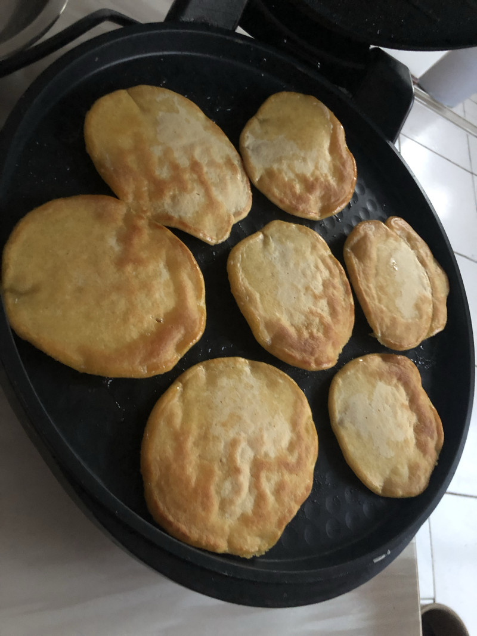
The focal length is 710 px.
Q1. Which is nearer to the camera, would you say: point (55,246) or point (328,307)?
A1. point (55,246)

Q2. How far does the small round pancake seen at (228,456) lie from the point of view of this shot, in mm? No need to be exact.
A2. 390 millimeters

Q3. Are the camera and point (260,63) separated by more than 280 millimeters?
A3. yes

Q4. Point (328,307) from the small round pancake seen at (228,456), distance, in mm? No need to be exact.
A4. 118 millimeters

Q5. Compute the norm of the vector from point (426,30) to point (260,63). [mm] No need to be exact.
A5. 108 millimeters

Q6. Please report the distance between the lens and point (426,30). [mm] No need to be exact.
A6. 429 millimeters

